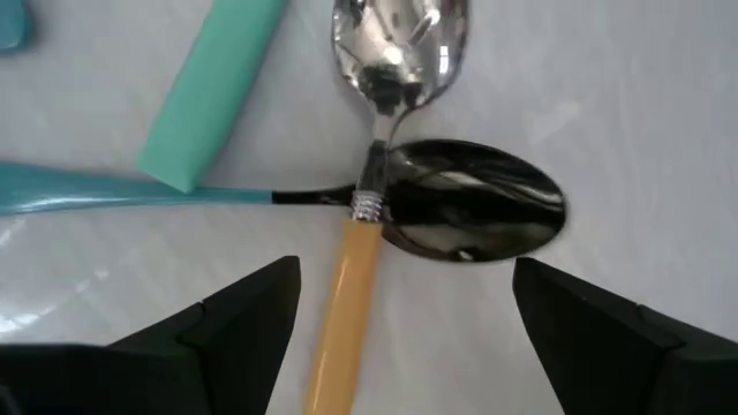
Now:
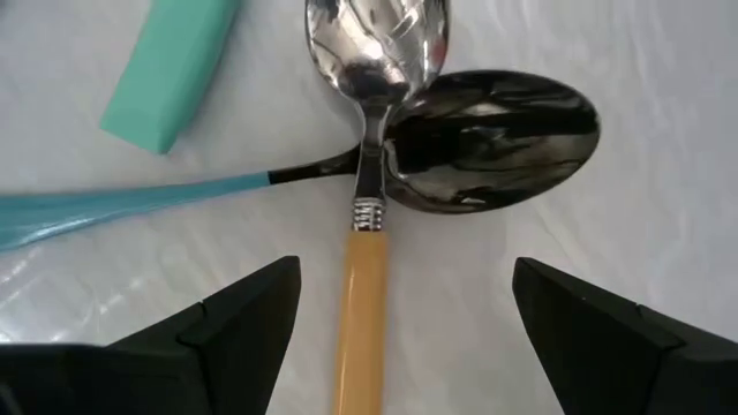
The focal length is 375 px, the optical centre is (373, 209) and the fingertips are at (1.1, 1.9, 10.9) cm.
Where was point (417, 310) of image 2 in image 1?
[406, 327]
